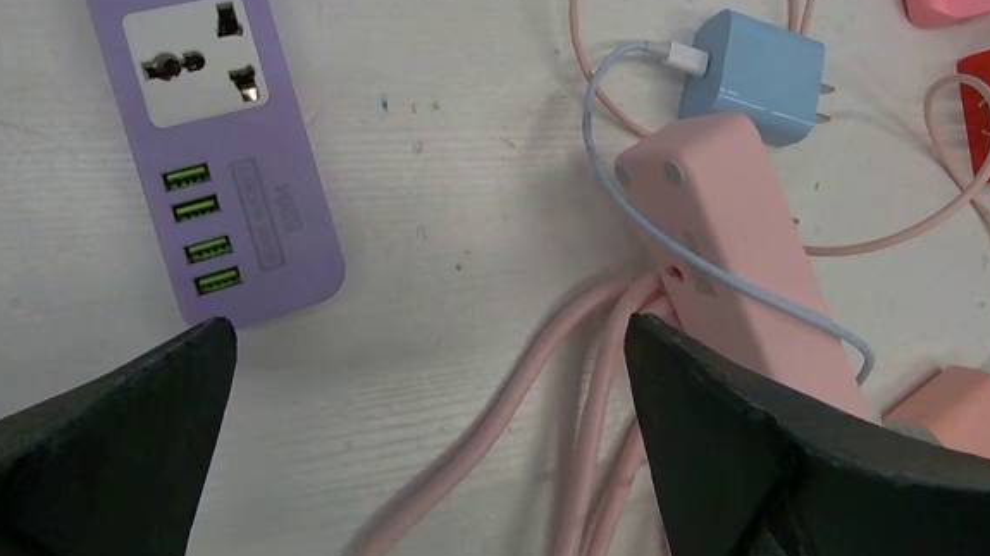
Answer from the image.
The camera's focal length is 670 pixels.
<question>Which half, top or bottom, does the pink power strip seen at (x=701, y=178) occupy after the frame is given a three-quarter turn clockwise?</question>
<answer>Top</answer>
<question>If we want the purple power strip seen at (x=248, y=152) and the pink power strip seen at (x=701, y=178) less likely to touch, which way should the pink power strip seen at (x=701, y=178) be nudged sideways in the picture, right or left?</question>
<answer>Right</answer>
<question>Gust hitting the purple power strip seen at (x=248, y=152) on its centre-facing side: would it move right or left in the photo?</question>
<answer>Left</answer>
